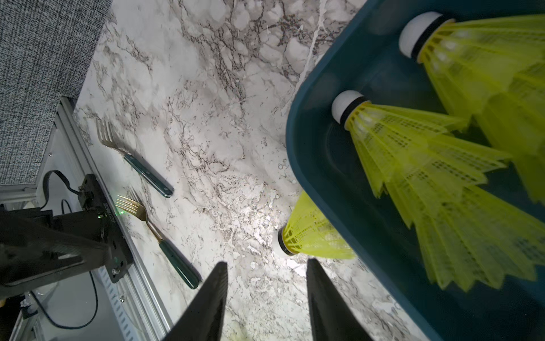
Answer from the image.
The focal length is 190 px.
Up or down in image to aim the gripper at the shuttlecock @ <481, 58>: Up.
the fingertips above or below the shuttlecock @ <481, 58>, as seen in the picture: Below.
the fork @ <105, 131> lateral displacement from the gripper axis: 31 cm to the left.
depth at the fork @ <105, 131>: 36 cm.
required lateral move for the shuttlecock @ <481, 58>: Right.
